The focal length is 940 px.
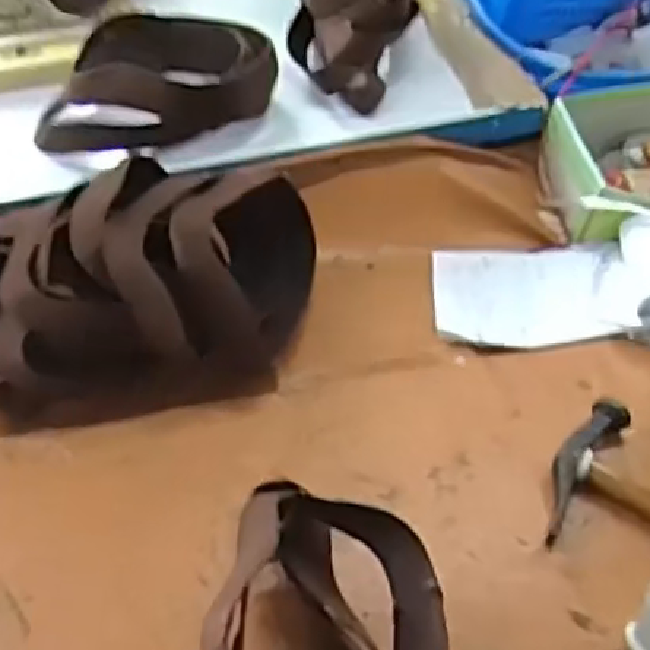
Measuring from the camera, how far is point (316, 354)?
3.165 feet

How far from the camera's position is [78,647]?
68.9cm

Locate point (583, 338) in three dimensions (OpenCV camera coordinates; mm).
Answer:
(250, 14, 931)

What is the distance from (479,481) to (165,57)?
0.557 meters

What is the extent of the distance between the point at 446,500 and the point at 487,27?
0.617 m

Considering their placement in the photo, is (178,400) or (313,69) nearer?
(178,400)

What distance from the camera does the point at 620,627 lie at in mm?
722

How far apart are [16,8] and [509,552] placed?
801mm

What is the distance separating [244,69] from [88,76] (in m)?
0.163

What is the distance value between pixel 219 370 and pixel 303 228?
0.188m

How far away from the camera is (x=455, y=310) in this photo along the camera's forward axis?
0.970m

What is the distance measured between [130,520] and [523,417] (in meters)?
0.364

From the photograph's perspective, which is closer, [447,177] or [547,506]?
[547,506]

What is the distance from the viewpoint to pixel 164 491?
0.794m

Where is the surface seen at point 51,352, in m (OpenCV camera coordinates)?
(-0.235, 0.024, 0.795)

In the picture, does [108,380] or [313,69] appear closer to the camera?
[108,380]

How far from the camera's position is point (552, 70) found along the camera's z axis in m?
1.105

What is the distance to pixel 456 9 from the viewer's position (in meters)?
1.162

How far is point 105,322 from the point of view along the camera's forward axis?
79.3 cm

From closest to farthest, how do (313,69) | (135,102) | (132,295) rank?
1. (132,295)
2. (135,102)
3. (313,69)

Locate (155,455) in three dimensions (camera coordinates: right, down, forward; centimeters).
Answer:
(-15.1, 11.6, 82.3)

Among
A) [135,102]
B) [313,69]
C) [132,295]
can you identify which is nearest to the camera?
[132,295]

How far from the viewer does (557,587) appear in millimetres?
745
